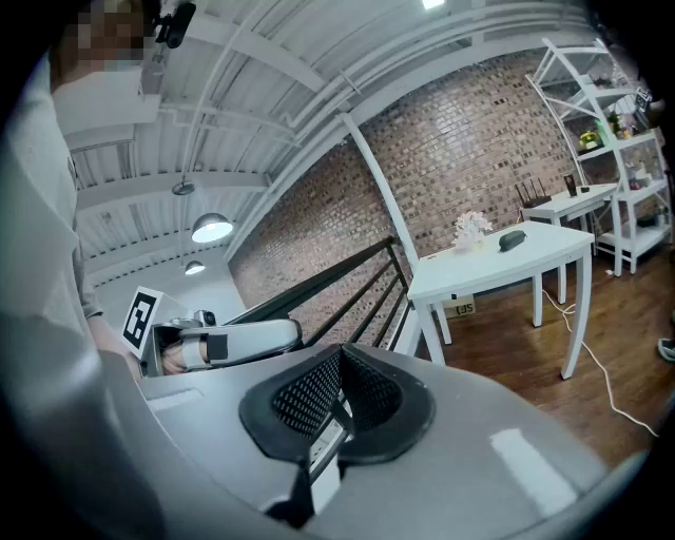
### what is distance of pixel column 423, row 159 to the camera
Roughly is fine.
Roughly 1.31 m from the viewpoint.

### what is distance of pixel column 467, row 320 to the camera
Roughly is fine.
Roughly 1.19 m from the viewpoint.

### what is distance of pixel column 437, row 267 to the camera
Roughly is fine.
Roughly 0.74 m from the viewpoint.

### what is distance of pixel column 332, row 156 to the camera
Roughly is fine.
Roughly 1.80 m from the viewpoint.

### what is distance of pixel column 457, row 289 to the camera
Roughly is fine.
Roughly 0.51 m from the viewpoint.

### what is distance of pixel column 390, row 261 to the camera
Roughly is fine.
Roughly 1.56 m from the viewpoint.

